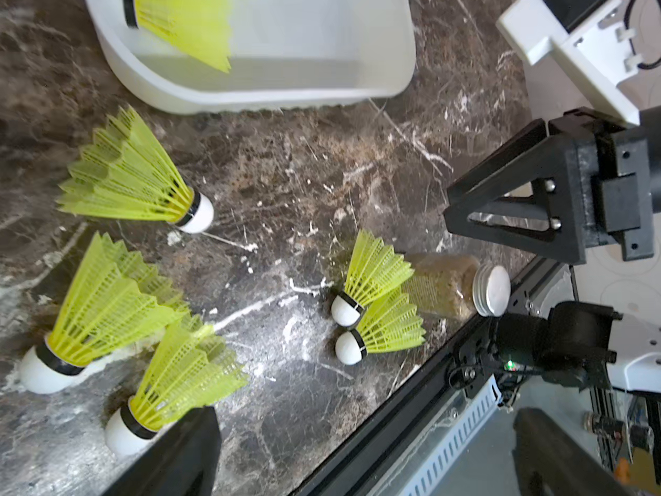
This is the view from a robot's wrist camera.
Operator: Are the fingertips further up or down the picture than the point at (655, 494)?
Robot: Up.
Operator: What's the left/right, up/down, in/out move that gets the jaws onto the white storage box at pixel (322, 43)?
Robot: Left: 0.039 m, up: 0.080 m and forward: 0.307 m.
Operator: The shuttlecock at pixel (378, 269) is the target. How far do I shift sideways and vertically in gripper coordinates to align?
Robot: Right: 0.013 m and down: 0.087 m.
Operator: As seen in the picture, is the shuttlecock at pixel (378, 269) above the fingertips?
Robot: Yep.
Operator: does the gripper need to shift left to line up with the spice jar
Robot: Nope.
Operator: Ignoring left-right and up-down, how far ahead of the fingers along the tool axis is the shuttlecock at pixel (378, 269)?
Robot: 0.199 m.
